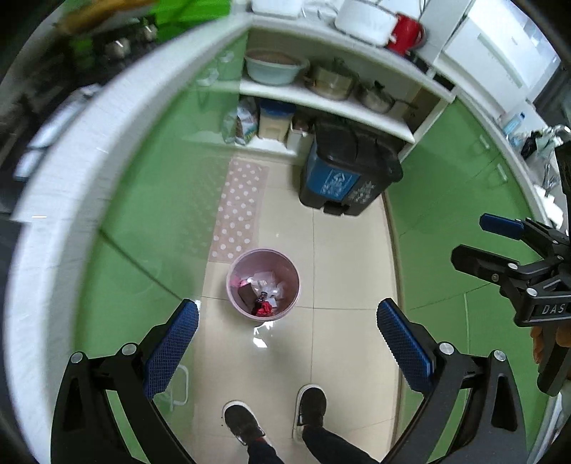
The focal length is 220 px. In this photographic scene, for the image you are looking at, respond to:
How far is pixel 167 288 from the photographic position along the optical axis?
371 millimetres

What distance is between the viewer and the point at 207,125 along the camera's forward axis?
450mm

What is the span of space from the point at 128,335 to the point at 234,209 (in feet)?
2.79

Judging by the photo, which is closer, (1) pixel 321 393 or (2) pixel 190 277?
(2) pixel 190 277

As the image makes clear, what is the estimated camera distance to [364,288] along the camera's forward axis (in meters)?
0.99

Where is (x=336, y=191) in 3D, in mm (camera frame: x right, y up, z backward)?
(221, 229, -959)

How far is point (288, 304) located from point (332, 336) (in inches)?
13.64

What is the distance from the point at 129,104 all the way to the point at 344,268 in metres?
1.00

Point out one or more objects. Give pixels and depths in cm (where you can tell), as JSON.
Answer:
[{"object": "small clear scrap", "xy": [279, 290]}, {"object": "black pedal bin", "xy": [348, 175], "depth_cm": 84.9}, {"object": "dotted mat", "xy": [241, 209], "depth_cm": 101.4}]

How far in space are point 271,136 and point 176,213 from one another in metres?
0.90

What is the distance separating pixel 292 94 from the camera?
82.7cm

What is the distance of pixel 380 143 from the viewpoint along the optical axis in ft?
2.94

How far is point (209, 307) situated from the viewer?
800 mm

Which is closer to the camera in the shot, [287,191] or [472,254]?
[472,254]

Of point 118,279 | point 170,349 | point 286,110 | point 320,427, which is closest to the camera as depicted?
point 170,349

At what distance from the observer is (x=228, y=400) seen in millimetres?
661

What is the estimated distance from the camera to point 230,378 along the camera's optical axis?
0.70 m

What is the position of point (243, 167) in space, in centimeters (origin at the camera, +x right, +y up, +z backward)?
(-23.6, 39.9, -112.0)
